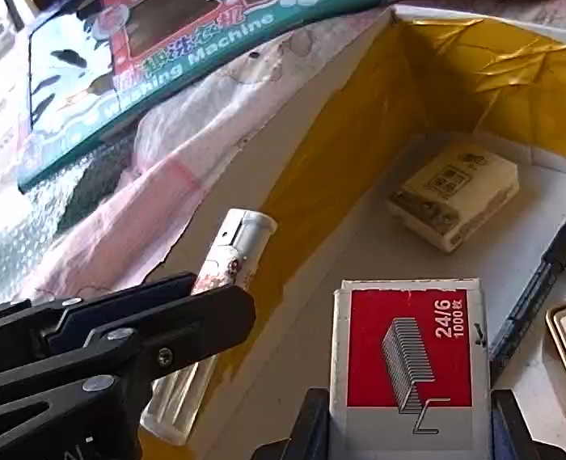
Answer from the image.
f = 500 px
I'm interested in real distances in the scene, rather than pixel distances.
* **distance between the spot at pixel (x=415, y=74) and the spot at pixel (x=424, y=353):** 11 inches
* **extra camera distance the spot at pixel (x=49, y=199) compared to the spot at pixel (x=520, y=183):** 7 inches
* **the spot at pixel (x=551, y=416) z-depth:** 9 inches
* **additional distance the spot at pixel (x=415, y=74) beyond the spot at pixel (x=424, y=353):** 9 inches
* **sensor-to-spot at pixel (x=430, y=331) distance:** 4 inches
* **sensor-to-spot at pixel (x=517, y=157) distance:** 13 inches
